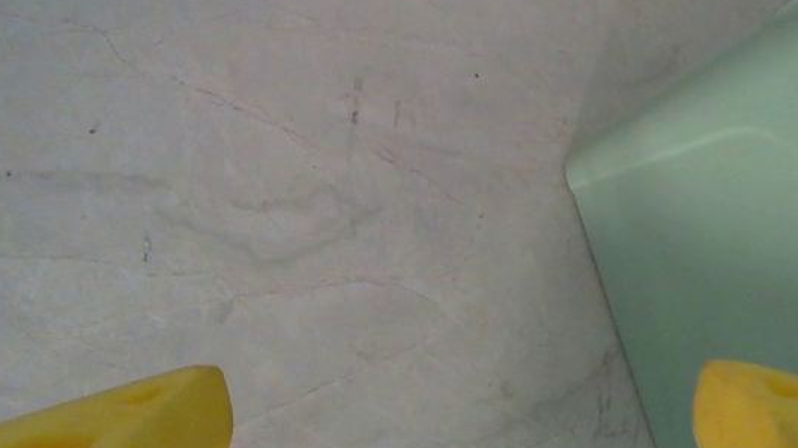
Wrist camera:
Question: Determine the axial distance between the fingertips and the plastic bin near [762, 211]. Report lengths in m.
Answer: Around 0.117 m forward.

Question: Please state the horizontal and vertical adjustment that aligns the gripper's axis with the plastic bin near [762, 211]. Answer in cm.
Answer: Shift 11.1 cm to the right and 3.4 cm down.

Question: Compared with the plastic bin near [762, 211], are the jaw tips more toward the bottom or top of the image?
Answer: The jaw tips are nearer the bottom of the image than the plastic bin near [762, 211].

